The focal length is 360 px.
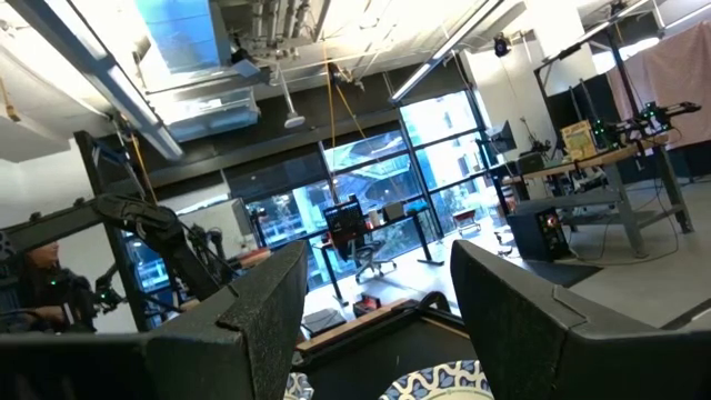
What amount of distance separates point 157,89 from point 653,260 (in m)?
4.06

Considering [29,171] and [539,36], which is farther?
[539,36]

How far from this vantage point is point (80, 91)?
310.5 centimetres

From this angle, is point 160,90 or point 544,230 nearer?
point 544,230

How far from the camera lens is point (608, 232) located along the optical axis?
3057mm

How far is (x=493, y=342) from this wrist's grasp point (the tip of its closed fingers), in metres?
0.04

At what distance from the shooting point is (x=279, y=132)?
4.54 meters

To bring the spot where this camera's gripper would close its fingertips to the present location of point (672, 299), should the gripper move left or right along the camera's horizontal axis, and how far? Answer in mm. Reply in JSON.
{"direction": "right", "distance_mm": 1527}

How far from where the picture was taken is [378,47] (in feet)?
13.47

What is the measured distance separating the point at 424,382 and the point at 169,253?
0.49 meters

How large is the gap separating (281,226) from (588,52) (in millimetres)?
3744

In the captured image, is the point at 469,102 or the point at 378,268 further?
the point at 469,102

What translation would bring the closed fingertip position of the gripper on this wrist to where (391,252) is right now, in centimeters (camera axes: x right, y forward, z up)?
(44.2, 422.1, -61.5)

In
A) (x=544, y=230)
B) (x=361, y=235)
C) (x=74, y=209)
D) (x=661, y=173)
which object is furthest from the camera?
(x=361, y=235)

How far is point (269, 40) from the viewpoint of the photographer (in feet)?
10.95

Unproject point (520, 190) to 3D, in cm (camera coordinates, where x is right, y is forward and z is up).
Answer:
(163.5, 353.9, 8.9)

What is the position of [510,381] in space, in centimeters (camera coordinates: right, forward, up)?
(3.4, 7.8, -4.0)

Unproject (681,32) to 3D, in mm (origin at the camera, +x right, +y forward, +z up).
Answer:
(2957, 3236, 1503)

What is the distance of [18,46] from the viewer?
2.44 m

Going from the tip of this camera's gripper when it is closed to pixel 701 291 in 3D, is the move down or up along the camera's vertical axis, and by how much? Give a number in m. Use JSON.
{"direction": "down", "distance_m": 0.421}

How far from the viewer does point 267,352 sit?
6.7 cm

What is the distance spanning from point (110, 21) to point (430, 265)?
3.31 meters

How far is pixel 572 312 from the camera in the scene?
65 mm

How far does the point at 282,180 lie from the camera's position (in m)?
4.50

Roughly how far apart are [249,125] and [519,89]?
3.35m

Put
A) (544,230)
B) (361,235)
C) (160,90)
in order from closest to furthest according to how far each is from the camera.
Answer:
(544,230), (160,90), (361,235)

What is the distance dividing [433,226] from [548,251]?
1.90m
